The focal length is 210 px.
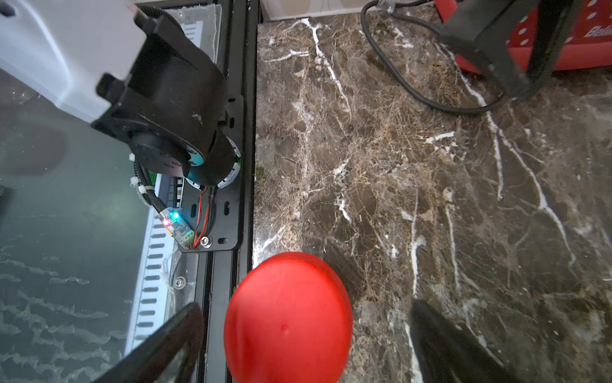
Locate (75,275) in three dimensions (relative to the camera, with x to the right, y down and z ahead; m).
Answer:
(-0.268, 0.093, 0.249)

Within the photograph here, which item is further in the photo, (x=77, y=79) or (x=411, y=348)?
(x=411, y=348)

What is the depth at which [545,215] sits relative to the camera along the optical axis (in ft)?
0.777

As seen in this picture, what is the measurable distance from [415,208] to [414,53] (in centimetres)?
22.0

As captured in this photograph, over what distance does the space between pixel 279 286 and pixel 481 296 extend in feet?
0.748

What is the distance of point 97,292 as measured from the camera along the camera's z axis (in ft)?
0.793

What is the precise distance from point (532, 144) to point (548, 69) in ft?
0.681

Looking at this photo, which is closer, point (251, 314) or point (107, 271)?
point (251, 314)

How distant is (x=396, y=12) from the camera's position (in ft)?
1.068

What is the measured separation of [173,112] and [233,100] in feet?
0.571

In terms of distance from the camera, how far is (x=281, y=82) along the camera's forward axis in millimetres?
315

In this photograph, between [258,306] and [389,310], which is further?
[389,310]

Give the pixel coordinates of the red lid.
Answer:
(288, 318)

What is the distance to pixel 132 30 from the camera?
0.126 metres

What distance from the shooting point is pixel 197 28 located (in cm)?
35.4

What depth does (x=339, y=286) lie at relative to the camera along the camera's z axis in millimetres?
118

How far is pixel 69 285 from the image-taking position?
246 millimetres

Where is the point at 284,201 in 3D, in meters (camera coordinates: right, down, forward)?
(-0.024, 0.013, 0.261)
